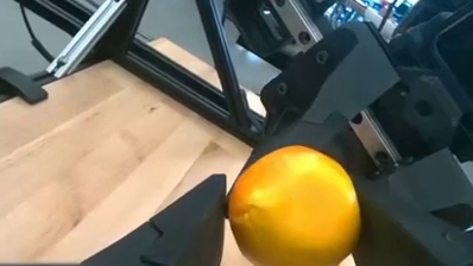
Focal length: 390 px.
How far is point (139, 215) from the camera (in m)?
0.374
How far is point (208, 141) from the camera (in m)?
0.540
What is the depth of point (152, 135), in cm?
48.4
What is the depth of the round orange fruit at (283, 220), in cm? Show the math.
Real size ≈ 3.2 cm
Edges: (238, 243), (352, 186)
Size in the image = √((352 - 238)² + (243 - 186)²) = 127 px
Depth = focal length · real size / size in the image = 390 · 3.2 / 127 = 9.8 cm
